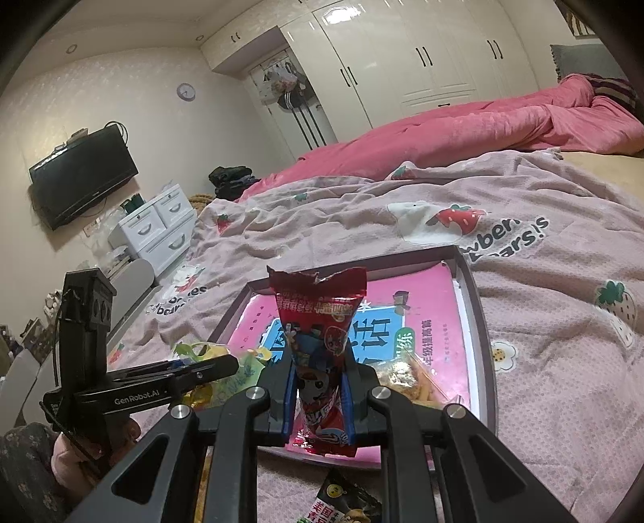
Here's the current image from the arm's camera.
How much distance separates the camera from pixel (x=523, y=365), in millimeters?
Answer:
141mm
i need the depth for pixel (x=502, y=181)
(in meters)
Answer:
0.318m
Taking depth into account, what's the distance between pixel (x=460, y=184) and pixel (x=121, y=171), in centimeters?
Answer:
190.3cm
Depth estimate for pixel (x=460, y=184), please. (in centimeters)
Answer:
35.7cm
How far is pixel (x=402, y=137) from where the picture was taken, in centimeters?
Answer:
60.4cm
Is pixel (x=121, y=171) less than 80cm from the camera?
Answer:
nope
